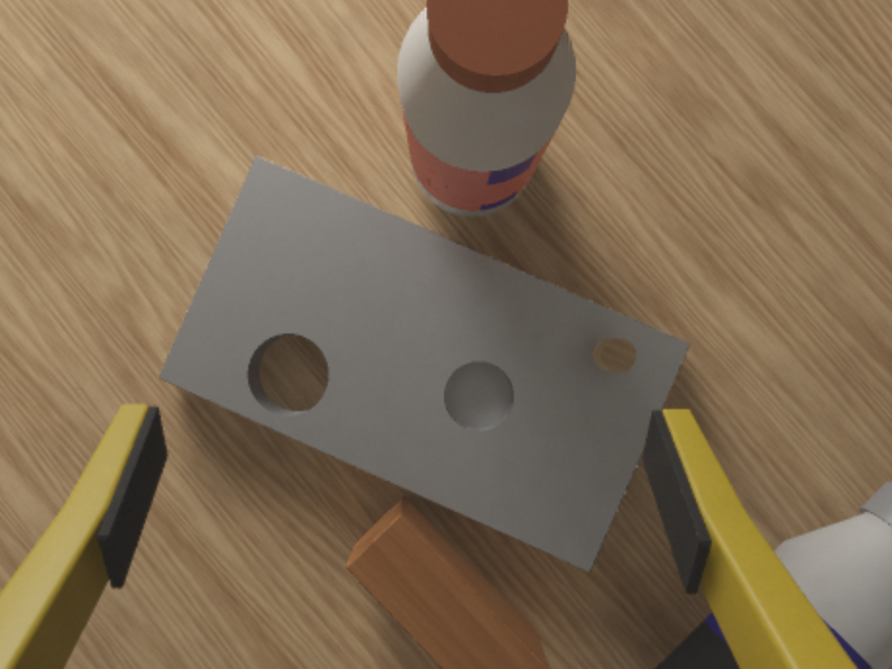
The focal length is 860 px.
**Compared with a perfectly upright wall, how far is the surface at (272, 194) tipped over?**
90 deg.

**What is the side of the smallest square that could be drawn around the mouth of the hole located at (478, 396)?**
25 millimetres.

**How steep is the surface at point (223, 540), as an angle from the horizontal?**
0 deg.

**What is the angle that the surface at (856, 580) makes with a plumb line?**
54 deg.

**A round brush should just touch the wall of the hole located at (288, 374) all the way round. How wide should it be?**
30 millimetres.

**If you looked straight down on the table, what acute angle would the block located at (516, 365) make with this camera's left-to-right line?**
24 deg.

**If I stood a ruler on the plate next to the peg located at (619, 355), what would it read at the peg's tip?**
17 millimetres.

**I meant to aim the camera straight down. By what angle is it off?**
0 deg.

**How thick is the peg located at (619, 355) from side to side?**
12 millimetres.

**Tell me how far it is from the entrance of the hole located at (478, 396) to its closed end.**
12 millimetres.

